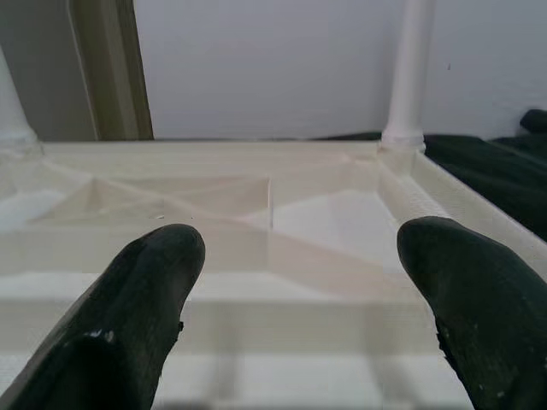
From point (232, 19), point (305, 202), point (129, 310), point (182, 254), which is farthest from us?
point (232, 19)

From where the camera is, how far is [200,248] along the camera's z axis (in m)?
0.100

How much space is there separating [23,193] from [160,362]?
283 mm

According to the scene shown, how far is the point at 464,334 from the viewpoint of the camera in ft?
0.234

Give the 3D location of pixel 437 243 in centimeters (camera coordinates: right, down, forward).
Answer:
(4.0, 1.0, 8.4)

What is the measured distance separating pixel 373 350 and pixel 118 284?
0.366 ft

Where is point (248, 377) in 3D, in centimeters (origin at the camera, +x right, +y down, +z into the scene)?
(-1.0, 6.8, 13.2)

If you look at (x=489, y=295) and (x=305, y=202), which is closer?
(x=489, y=295)

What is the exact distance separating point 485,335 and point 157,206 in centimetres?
22.6

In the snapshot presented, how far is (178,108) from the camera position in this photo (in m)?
0.525

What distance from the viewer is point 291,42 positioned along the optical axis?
49.3 centimetres

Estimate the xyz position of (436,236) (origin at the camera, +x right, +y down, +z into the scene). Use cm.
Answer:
(4.0, 0.9, 8.5)

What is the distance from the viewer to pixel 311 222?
10.18 inches

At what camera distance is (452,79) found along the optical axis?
508mm

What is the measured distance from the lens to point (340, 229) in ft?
0.813

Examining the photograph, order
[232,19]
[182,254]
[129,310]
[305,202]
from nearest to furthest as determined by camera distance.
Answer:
[129,310] < [182,254] < [305,202] < [232,19]

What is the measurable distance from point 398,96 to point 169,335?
35.8 centimetres

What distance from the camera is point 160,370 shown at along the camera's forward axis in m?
0.072

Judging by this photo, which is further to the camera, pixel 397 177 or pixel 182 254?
pixel 397 177

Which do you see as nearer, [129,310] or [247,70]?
[129,310]

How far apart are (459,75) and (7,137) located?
594 millimetres

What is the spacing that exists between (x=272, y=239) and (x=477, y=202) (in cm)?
14.4

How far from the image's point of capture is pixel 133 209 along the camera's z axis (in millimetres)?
244
